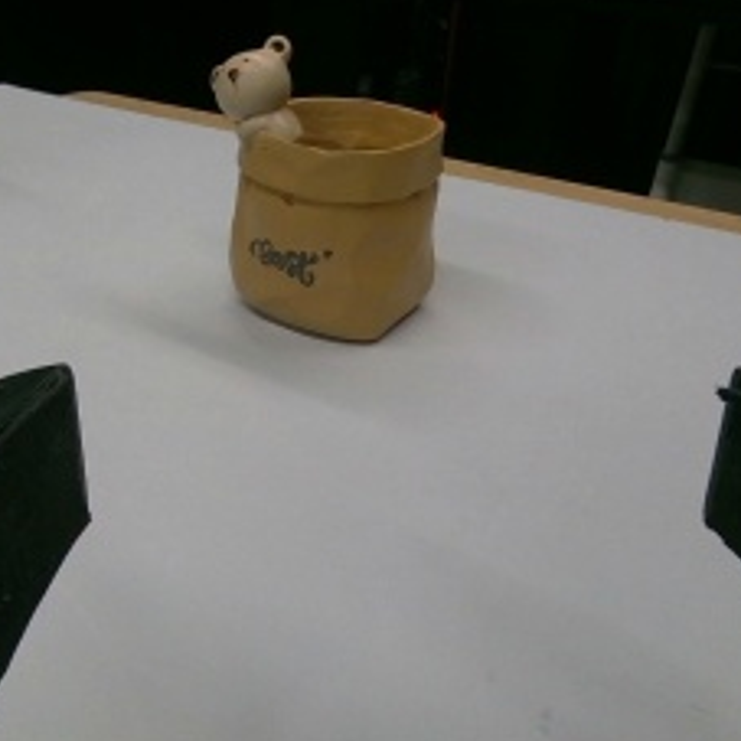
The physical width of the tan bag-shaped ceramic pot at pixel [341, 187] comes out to 7.5 centimeters.
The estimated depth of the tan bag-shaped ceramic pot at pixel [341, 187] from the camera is 24.8 centimeters.
